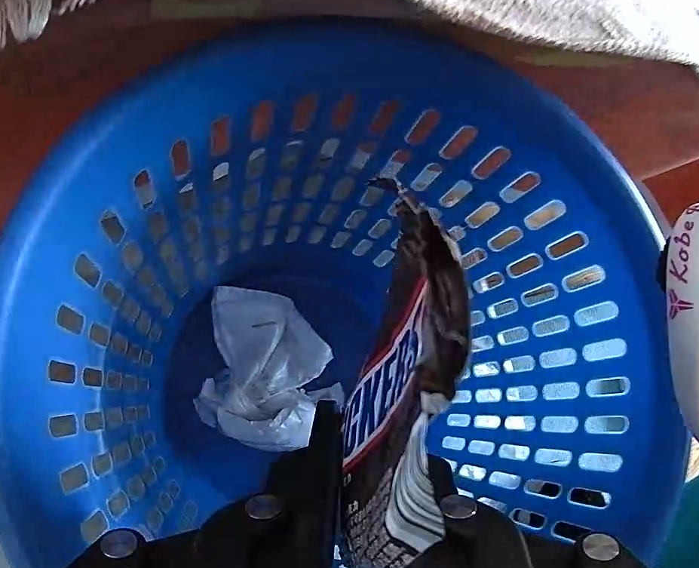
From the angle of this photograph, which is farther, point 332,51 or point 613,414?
point 613,414

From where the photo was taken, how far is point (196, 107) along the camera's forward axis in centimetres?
13.4

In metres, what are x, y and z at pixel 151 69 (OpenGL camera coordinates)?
(-0.056, 0.061, -0.113)

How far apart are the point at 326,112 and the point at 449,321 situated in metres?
0.128

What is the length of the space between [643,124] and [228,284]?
283 mm

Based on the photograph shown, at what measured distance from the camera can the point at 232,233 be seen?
0.256 metres

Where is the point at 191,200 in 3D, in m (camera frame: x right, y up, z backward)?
(-0.067, 0.036, -0.188)

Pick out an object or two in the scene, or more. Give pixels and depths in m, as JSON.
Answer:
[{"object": "blue basket", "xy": [10, 306], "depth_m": 0.093}]

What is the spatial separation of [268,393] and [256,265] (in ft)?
0.286

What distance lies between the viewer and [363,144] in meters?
0.203

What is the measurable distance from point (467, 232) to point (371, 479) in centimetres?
18.1

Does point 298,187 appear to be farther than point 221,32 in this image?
Yes

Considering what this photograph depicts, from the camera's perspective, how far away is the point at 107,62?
0.112m

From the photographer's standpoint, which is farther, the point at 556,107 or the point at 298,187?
the point at 298,187

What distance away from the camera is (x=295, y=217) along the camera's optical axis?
27.2 cm

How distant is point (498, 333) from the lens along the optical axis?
0.849 ft

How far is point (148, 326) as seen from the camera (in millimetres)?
233

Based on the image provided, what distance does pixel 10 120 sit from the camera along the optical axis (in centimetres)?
11.2
